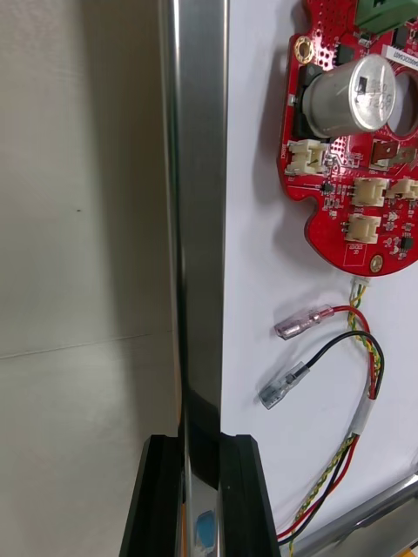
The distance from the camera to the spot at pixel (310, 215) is 12.4 cm.
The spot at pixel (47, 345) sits 10.6 cm from the camera.
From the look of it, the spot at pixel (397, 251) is 14.2 cm from the camera.
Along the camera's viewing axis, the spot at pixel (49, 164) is 8.7 cm out.
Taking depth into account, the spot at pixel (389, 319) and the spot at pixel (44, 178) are 16.8 cm apart.
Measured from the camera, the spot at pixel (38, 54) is 7.8 cm away.
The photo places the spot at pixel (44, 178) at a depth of 8.8 cm.
